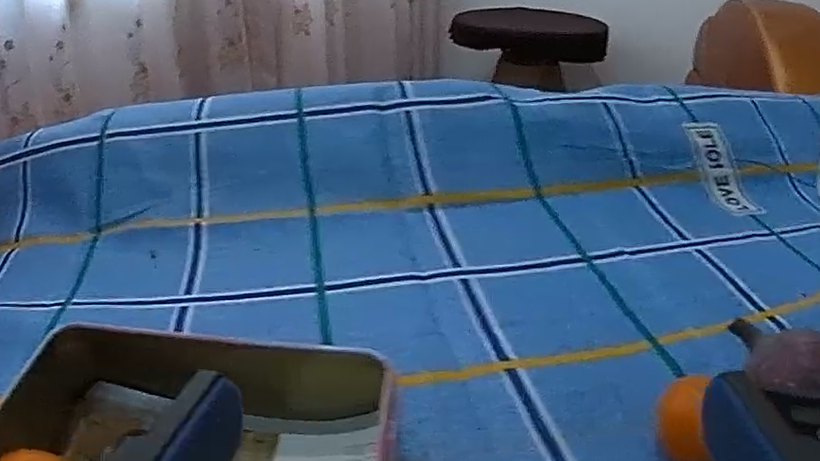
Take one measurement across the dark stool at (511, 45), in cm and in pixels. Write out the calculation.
Real size: about 58.0 cm
Opposite edges: (448, 37), (604, 58)
Size in the image = sqrt((604 - 448)^2 + (58 - 37)^2) = 157 px
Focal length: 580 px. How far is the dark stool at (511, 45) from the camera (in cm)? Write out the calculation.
Distance = focal length * real size / size in the image = 580 * 58.0 / 157 = 214.3 cm
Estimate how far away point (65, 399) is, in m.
0.20
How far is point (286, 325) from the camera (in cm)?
28.0
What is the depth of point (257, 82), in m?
1.47
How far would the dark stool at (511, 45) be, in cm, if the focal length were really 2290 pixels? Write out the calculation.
Distance = focal length * real size / size in the image = 2290 * 58.0 / 157 = 846.0 cm
